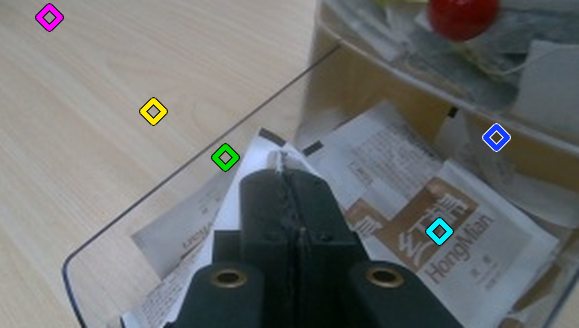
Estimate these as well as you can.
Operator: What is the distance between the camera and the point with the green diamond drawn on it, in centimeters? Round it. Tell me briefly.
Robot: Around 17 cm.
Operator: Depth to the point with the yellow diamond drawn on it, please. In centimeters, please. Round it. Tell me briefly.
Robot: Maybe 29 cm.
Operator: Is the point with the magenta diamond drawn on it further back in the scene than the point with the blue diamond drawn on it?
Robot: Yes
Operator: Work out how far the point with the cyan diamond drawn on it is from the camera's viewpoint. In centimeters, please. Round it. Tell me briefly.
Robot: The camera is 16 cm from the point with the cyan diamond drawn on it.
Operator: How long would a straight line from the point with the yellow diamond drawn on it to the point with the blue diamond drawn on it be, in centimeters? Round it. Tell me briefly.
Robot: Best guess: 21 cm.
